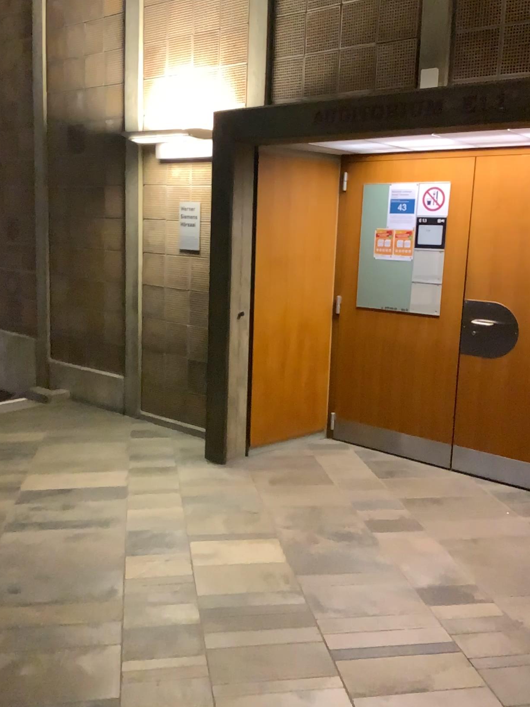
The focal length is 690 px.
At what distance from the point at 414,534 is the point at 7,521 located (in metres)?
2.09

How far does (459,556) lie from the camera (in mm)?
3380

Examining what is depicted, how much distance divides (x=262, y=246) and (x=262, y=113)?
88 centimetres

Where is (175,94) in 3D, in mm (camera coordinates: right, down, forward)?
(-641, -1854, 4872)

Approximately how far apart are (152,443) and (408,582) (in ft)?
7.53

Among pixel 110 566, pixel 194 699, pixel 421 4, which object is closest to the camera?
pixel 194 699

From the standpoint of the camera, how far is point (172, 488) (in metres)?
4.08

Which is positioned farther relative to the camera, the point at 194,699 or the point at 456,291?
the point at 456,291

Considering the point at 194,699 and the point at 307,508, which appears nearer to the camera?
the point at 194,699

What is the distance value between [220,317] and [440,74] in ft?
6.26

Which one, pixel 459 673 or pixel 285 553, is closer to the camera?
pixel 459 673

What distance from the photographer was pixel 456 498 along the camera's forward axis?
162 inches

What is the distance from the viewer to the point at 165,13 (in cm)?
480

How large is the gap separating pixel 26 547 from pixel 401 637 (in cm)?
175

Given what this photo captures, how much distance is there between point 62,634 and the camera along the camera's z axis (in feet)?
8.56

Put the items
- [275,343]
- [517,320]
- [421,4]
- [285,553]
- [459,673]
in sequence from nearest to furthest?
[459,673] → [285,553] → [421,4] → [517,320] → [275,343]

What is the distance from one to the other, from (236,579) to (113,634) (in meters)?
0.63

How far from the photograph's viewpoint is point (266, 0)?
14.1 feet

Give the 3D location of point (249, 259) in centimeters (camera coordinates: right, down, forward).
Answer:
(-10, -61, 446)

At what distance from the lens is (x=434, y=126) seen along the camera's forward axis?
11.2 feet

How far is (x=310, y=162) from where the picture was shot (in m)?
4.65

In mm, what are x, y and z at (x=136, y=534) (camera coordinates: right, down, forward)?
(-637, 895, 3457)

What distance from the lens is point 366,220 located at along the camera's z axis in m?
4.80
